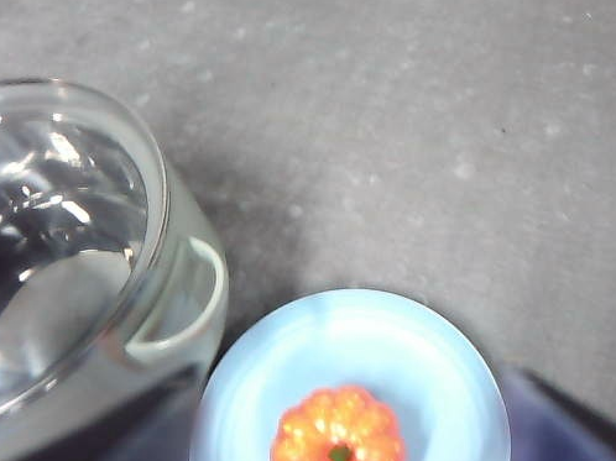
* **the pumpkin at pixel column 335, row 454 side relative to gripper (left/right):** left
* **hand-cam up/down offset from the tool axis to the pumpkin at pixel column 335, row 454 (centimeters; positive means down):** +13.7
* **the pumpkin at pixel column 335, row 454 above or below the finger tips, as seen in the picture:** below
